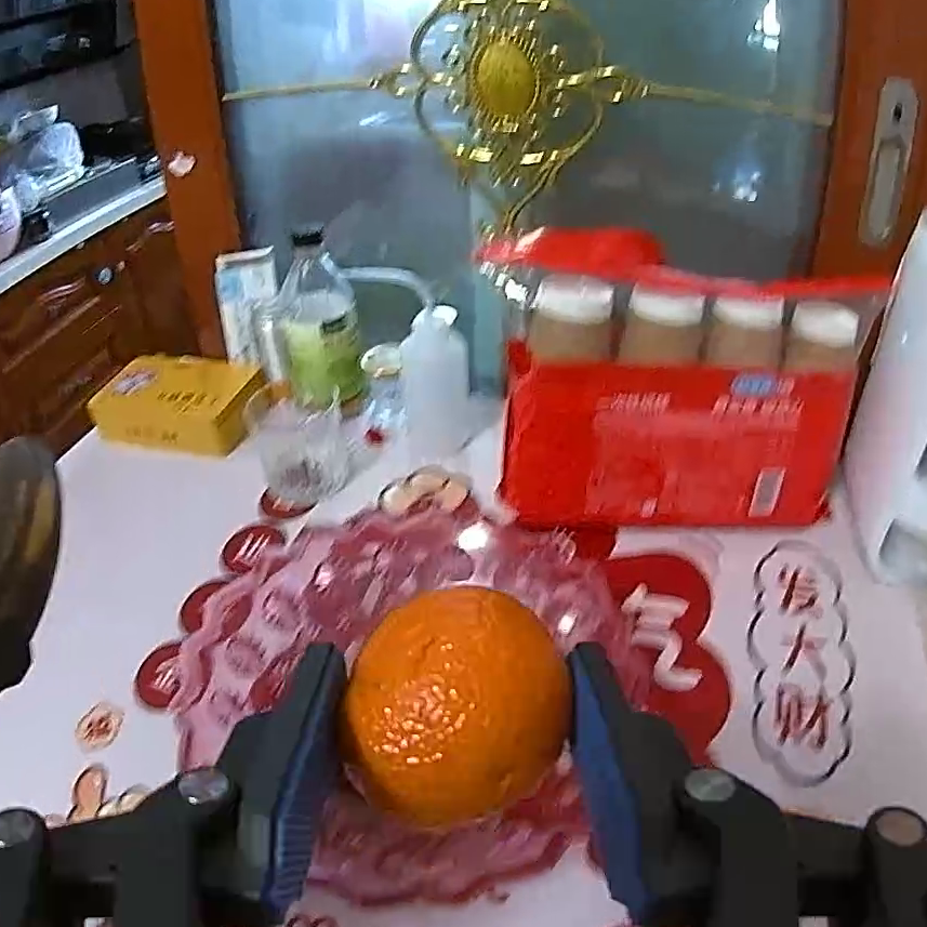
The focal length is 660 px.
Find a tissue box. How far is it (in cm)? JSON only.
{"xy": [166, 402], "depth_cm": 63.4}
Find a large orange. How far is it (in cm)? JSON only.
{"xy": [460, 686], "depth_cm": 10.3}
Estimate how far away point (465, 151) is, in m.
0.575
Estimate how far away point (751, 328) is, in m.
0.439
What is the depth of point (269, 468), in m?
0.567
